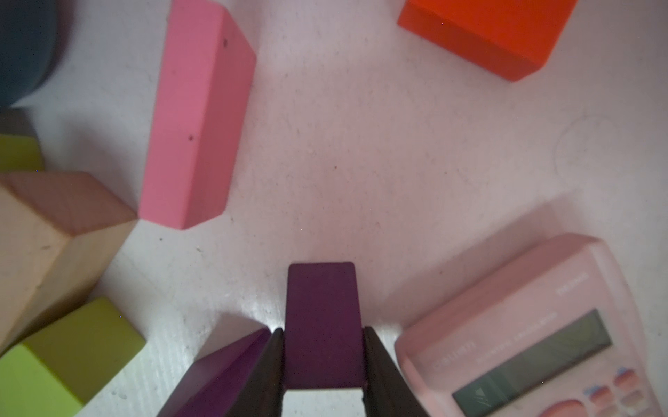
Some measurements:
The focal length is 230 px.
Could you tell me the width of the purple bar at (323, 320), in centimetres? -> 2.8 cm.
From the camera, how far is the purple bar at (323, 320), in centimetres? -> 8.9 cm.
